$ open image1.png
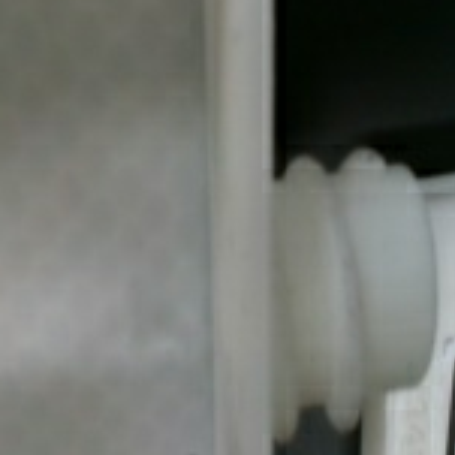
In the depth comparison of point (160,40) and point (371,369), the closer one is point (371,369).
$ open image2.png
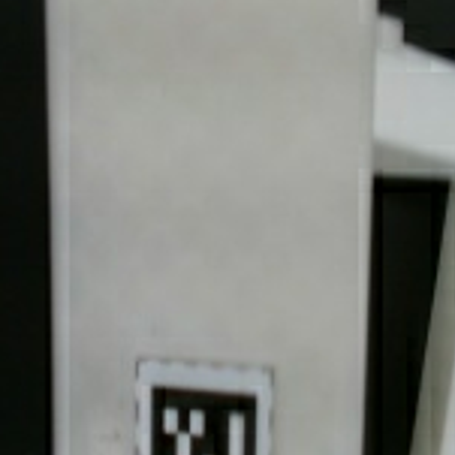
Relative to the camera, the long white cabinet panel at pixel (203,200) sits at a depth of 8.7 centimetres.
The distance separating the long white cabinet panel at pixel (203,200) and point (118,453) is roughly 3.1 centimetres.
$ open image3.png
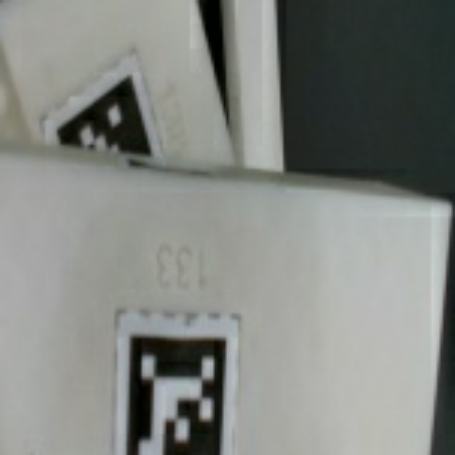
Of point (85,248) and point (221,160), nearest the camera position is point (85,248).
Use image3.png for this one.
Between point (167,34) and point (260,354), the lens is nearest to point (260,354).
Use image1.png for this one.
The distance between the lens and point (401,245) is 6.8 centimetres.
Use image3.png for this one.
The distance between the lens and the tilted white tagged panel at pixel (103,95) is 11.8 centimetres.
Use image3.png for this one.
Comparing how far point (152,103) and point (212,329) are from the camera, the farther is point (152,103).
